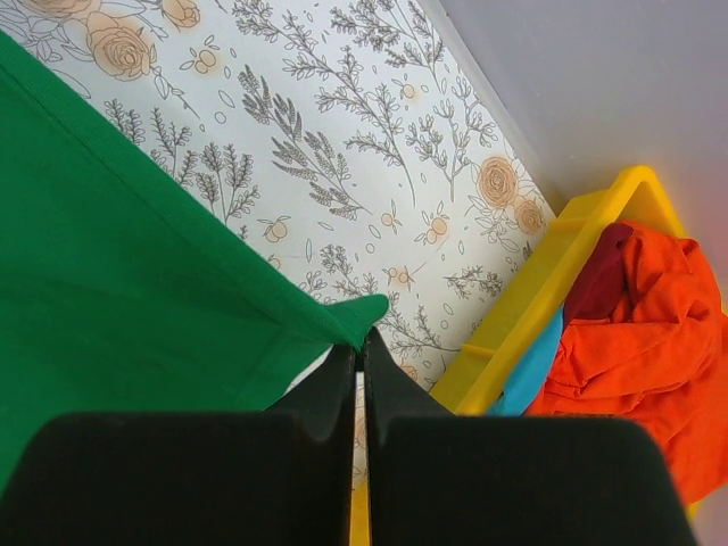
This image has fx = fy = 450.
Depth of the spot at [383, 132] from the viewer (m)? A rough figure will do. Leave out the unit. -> 0.29
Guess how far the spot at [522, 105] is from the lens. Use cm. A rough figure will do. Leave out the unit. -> 35
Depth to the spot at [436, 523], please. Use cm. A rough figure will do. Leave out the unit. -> 3
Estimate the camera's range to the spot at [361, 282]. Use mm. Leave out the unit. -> 287
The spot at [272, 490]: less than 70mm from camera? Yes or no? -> yes
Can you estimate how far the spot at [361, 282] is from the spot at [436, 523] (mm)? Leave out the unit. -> 258
